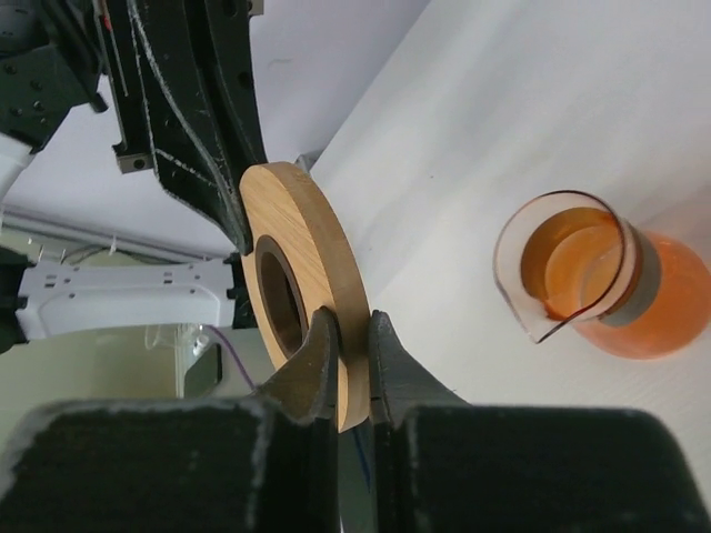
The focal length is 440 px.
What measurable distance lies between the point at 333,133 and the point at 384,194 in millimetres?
249

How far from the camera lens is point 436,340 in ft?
1.456

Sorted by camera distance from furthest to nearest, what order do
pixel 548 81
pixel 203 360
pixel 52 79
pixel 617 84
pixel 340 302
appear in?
pixel 203 360 → pixel 548 81 → pixel 617 84 → pixel 52 79 → pixel 340 302

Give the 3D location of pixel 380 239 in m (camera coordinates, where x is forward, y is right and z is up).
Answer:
(0.549, 0.031, 0.032)

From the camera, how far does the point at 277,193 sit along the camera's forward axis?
160 mm

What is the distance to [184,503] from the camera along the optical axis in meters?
0.029

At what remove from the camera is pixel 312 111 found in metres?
0.711

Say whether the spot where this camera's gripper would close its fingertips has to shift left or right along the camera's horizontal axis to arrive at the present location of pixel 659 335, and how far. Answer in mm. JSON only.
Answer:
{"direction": "right", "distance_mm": 198}

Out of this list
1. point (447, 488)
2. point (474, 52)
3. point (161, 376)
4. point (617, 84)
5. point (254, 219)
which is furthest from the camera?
point (161, 376)

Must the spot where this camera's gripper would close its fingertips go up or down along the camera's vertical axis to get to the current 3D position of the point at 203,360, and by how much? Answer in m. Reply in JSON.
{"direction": "down", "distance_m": 0.174}

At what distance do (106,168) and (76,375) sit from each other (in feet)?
1.712

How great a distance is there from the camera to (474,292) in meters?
0.419

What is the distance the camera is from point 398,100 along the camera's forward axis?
0.584 metres

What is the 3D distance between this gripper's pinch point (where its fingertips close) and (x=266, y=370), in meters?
0.569

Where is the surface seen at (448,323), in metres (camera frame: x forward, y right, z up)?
(0.437, 0.093, -0.059)

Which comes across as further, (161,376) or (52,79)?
(161,376)

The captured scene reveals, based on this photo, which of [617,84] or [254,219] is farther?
[617,84]

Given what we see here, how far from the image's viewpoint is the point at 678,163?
307mm

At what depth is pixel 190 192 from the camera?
23.8cm

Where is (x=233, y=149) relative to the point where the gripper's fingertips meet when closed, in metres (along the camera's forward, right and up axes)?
(0.061, -0.058, 0.072)

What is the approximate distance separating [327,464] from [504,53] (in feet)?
1.638

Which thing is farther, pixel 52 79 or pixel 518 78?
pixel 518 78

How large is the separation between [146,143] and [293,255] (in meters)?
0.140

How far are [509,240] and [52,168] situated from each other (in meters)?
0.698

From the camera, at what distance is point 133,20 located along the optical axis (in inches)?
7.65

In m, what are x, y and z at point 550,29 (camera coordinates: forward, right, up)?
(0.418, 0.189, 0.228)

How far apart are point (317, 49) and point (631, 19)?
411 mm
